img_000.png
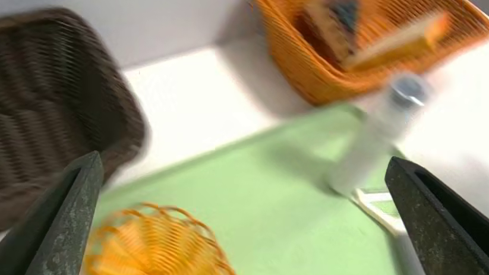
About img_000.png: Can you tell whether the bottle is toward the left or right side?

right

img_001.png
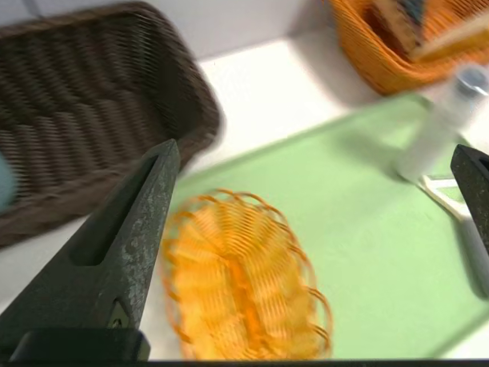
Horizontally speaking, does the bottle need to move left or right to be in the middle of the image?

left

